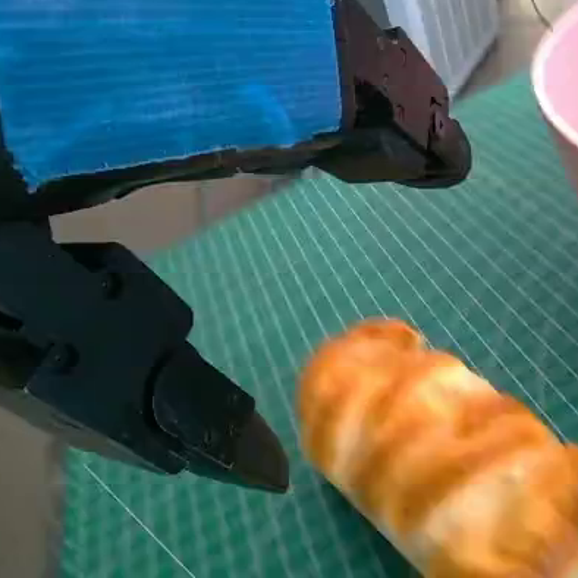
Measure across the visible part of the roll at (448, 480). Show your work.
Actual size ≈ 5.8 cm
Edge pixels: (398, 551), (510, 395)
Apparent size = √((510 − 398)² + (551 − 395)²) = 192 px
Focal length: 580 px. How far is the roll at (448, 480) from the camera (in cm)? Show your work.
Depth = focal length × actual size / apparent size = 580 × 5.8 / 192 = 17.5 cm
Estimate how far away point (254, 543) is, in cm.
20.5
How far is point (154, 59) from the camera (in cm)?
6.1
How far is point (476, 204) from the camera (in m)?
0.31
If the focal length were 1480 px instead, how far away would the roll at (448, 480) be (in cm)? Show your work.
Depth = focal length × actual size / apparent size = 1480 × 5.8 / 192 = 44.7 cm
